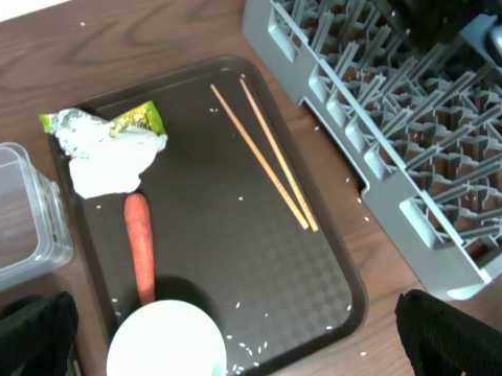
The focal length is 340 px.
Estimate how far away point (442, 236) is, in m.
0.369
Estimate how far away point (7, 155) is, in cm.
35.4
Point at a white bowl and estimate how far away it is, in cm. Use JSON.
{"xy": [167, 343], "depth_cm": 36.7}
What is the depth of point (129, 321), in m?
0.350
